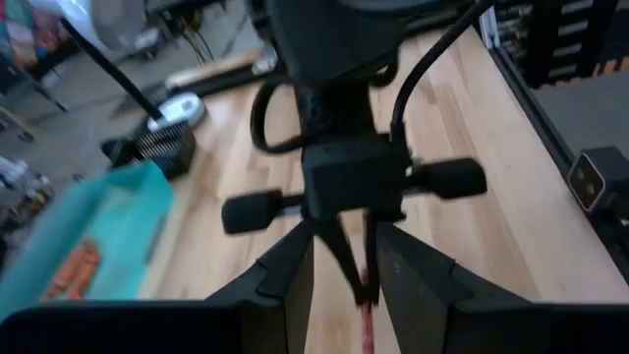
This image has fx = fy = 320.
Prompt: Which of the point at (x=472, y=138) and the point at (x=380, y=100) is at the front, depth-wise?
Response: the point at (x=472, y=138)

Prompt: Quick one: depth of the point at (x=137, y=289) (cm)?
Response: 42.5 centimeters

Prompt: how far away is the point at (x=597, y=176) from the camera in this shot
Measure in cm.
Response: 26.9 centimeters

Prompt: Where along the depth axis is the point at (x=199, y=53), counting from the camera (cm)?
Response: 347.7 centimeters

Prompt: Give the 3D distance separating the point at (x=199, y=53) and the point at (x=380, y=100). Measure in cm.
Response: 350.7 centimeters

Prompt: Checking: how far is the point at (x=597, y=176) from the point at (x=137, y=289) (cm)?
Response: 52.9 centimeters

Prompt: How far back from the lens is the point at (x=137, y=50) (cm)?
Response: 395.7 centimeters

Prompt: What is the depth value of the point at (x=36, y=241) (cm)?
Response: 48.2 centimeters

